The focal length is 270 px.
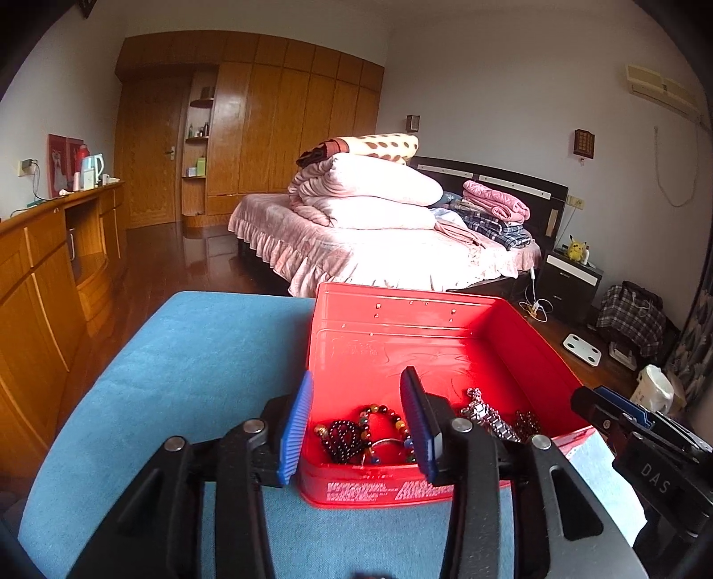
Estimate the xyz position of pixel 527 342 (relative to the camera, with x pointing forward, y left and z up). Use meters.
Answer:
(0.278, -0.203, -0.046)

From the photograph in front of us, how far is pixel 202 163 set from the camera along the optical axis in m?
2.531

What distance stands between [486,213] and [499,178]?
1.024 metres

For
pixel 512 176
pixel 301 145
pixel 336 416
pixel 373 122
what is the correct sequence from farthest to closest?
pixel 373 122, pixel 301 145, pixel 512 176, pixel 336 416

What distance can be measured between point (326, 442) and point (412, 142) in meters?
1.351

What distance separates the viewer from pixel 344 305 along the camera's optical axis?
12.94 inches

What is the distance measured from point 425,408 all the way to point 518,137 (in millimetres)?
2892

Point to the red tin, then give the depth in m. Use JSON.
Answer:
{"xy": [401, 330], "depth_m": 0.351}

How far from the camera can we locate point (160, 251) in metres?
2.043

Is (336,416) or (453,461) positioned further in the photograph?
(336,416)

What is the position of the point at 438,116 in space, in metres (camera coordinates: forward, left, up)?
(2.572, -0.970, 2.213)

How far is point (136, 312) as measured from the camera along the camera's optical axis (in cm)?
117.8

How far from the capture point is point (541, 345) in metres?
0.253

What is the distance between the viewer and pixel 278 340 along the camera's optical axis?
0.314 meters

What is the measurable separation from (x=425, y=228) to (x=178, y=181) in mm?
3175

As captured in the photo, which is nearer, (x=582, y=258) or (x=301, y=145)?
(x=582, y=258)

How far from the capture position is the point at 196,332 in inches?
11.81

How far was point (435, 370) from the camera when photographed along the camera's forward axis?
299mm

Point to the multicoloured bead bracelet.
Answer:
(387, 419)
